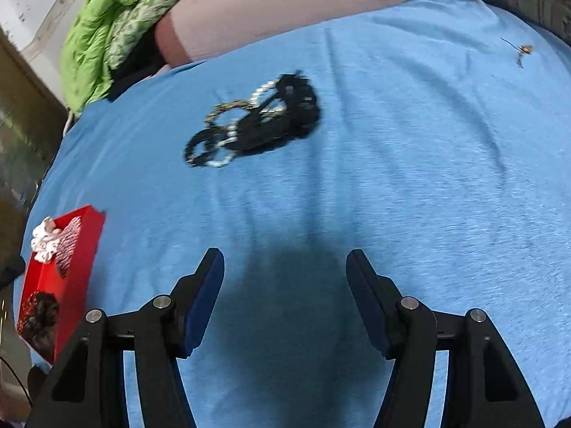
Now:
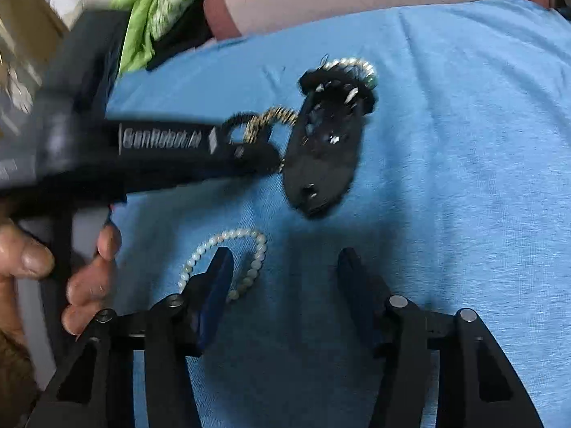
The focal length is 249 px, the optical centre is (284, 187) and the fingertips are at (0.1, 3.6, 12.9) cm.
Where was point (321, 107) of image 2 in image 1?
[260, 121]
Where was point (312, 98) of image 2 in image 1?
[256, 114]
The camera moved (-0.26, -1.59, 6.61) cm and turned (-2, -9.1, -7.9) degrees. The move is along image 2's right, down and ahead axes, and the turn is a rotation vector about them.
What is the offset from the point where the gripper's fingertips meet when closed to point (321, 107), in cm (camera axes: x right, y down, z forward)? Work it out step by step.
Match in image 1: (260, 121)
Lens distortion: too large to triangulate
Depth by eye ≈ 15.1 cm
Right of the camera ≈ 2.4 cm
Down from the camera ≈ -5.1 cm
From the fingertips = (right, down, depth) − fingertips = (2.4, -5.1, 15.1) − (0.1, 3.6, 12.9) = (2.3, -8.7, 2.2) cm
Between the fingers? no
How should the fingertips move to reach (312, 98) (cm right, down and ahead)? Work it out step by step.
Match in image 1: (256, 114)
Lens distortion: too large to triangulate
Depth by eye ≈ 15.2 cm
Right of the camera ≈ 1.8 cm
Down from the camera ≈ -5.7 cm
From the fingertips = (right, down, depth) − fingertips = (1.8, -5.7, 15.2) − (0.1, 3.6, 12.9) = (1.7, -9.3, 2.3) cm
Between the fingers? no
